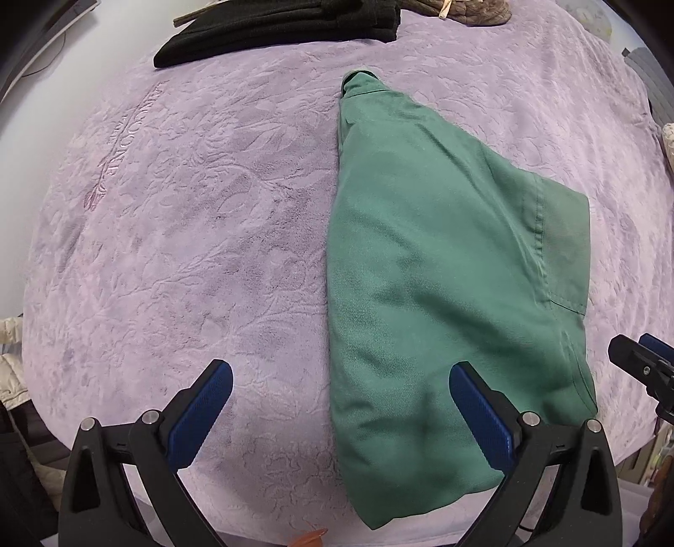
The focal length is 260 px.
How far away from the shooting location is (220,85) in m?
0.253

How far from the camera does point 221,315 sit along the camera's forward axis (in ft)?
0.645

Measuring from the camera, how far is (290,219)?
0.213 meters

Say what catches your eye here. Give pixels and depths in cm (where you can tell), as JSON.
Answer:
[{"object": "black garment", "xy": [277, 30]}, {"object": "green garment", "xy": [438, 269], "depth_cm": 14.9}, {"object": "purple blanket", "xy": [189, 218], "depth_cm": 21.6}, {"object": "brownish cloth", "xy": [468, 9]}]

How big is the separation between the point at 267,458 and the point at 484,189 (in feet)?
0.880

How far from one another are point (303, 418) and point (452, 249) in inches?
6.38

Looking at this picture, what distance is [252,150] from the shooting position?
228 millimetres

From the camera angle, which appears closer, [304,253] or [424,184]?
[424,184]

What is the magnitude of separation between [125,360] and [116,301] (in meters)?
0.063

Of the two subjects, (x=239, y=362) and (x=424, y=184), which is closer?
(x=424, y=184)

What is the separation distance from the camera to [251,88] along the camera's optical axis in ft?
0.812

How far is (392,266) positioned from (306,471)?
0.565ft

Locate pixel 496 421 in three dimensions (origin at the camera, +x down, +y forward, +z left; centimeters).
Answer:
(4.5, 6.4, -5.1)

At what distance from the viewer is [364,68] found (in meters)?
0.256

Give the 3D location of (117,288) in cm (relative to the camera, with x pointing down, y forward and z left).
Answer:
(0.5, 20.0, 23.2)

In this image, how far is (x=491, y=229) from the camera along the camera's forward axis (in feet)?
0.509

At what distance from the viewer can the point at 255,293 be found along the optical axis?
0.657ft

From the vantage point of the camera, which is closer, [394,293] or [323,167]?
[394,293]
